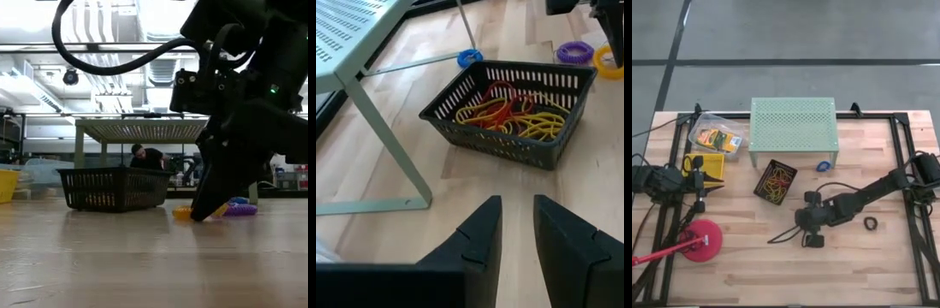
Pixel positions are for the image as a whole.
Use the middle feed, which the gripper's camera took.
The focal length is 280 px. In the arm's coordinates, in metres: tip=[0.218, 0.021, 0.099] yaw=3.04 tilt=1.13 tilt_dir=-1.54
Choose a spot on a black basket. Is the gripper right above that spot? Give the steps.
Black basket: pixel (511, 111)
Where the gripper would land: (551, 297)
Offset right in the picture ≈ -0.018 m
Offset up in the picture ≈ 0.201 m
Picture right, in the arm's axes = (cos(yaw), sin(yaw)) = (cos(3.04), sin(3.04)) = (-0.995, 0.101)
Picture up, in the arm's axes = (-sin(yaw), cos(yaw)) = (-0.101, -0.995)
Move = offset right * picture right + offset up * picture up = -0.018 * (-0.995, 0.101) + 0.201 * (-0.101, -0.995) = (-0.002, -0.202) m
Goal = tip + move = (0.218, 0.021) + (-0.002, -0.202) = (0.216, -0.181) m
Distance to move = sqrt((-0.002)^2 + (-0.202)^2) = 0.202 m
Lined up (within 0.02 m)? 0.202 >= 0.02, so no
